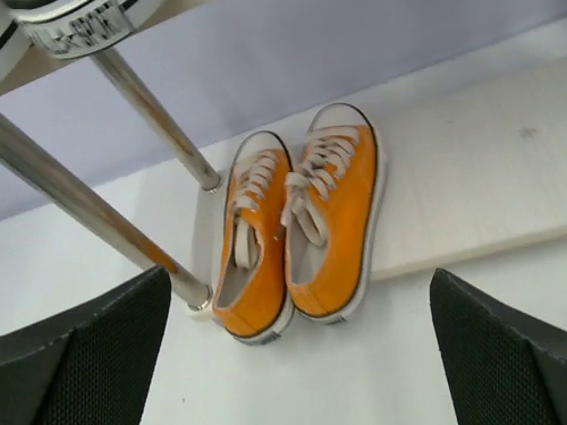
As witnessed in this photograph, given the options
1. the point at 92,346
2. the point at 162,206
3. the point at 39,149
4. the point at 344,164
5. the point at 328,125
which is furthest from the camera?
the point at 162,206

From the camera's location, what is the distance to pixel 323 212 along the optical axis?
371 mm

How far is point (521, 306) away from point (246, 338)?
0.243 m

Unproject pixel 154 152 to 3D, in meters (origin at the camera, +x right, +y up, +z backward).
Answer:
(-0.209, 0.097, -0.738)

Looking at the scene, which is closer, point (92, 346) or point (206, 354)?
point (92, 346)

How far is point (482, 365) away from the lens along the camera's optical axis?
102mm

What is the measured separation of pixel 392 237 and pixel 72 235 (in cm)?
52.4

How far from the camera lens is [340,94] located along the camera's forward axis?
64.3cm

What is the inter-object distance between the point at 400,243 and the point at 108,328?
1.064ft

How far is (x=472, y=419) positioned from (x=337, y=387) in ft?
1.026

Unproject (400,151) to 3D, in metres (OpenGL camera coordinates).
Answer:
(0.123, 0.064, -0.462)

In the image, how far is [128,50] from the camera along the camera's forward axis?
61.1 cm

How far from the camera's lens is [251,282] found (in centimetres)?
34.3

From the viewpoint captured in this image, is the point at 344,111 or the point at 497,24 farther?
the point at 497,24

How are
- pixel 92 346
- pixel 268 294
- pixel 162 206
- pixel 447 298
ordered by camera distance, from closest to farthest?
pixel 92 346 < pixel 447 298 < pixel 268 294 < pixel 162 206

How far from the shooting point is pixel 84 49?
0.192 m

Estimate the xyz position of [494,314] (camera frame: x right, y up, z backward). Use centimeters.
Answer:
(4.9, -2.4, -10.0)

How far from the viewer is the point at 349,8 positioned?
1.823 feet

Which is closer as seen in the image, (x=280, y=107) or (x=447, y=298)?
(x=447, y=298)

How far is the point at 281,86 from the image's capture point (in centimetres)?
64.0

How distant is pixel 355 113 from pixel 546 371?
0.411m

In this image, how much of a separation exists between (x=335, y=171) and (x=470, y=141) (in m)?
0.146

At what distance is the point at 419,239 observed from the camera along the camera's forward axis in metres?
0.388
